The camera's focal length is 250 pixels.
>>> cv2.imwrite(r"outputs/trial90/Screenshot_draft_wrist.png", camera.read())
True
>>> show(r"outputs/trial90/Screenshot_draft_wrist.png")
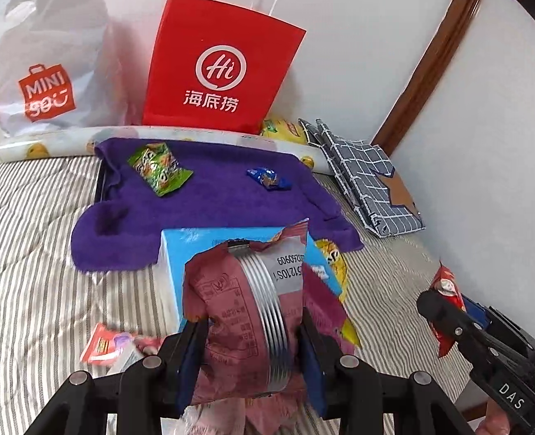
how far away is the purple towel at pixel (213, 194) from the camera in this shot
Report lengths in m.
0.346 m.

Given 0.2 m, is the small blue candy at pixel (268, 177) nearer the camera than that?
No.

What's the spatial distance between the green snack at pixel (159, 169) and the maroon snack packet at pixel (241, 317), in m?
0.267 m.

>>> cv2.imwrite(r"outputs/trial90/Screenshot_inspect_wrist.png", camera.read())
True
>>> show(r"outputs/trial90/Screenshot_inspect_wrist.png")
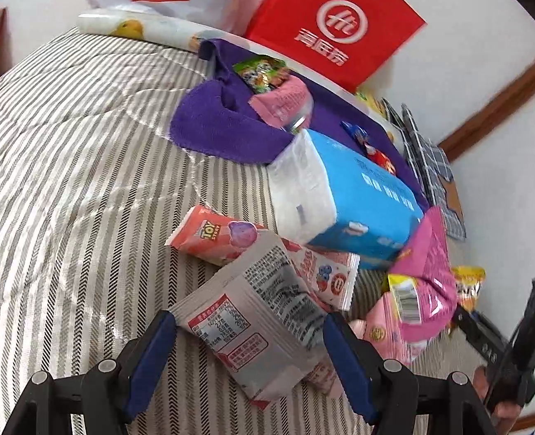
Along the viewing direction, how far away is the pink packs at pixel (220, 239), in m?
0.134 m.

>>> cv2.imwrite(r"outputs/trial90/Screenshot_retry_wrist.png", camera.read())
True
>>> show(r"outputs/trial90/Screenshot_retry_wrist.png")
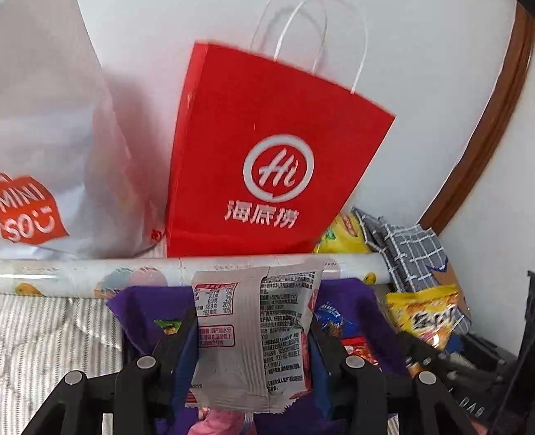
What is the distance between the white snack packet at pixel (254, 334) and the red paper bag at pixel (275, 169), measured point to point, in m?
0.213 m.

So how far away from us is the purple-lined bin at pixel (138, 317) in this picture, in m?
0.211 m.

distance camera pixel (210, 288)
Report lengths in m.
0.106 m.

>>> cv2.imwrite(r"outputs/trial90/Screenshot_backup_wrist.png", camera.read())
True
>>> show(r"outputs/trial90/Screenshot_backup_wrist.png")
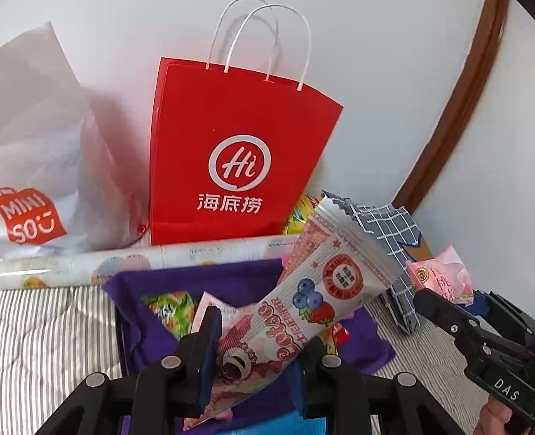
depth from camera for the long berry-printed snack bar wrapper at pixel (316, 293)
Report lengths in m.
0.078 m.

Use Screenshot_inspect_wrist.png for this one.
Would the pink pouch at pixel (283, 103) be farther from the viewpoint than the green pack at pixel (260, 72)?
No.

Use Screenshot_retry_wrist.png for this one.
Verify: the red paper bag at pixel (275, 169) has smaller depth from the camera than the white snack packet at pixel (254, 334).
No.

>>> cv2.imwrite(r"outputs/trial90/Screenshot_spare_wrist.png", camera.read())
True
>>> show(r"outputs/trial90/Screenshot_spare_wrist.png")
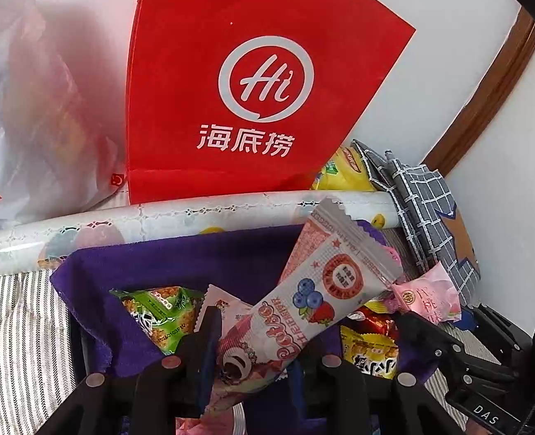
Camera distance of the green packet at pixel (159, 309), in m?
0.143 m.

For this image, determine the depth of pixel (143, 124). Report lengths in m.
0.183 m.

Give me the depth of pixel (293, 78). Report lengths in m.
0.196 m.

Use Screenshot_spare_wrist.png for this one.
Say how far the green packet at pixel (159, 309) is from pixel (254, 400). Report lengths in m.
0.102 m.

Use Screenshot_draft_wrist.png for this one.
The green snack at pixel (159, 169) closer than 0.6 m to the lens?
Yes.

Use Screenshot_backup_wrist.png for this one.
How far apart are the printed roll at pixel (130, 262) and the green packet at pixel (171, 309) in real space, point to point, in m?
0.085 m.

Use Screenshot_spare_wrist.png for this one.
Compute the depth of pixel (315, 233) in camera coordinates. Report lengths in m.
0.086 m.

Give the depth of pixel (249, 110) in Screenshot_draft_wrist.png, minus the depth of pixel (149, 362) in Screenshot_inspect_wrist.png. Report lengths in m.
0.369 m.

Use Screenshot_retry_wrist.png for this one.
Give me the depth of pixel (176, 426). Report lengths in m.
0.154 m.

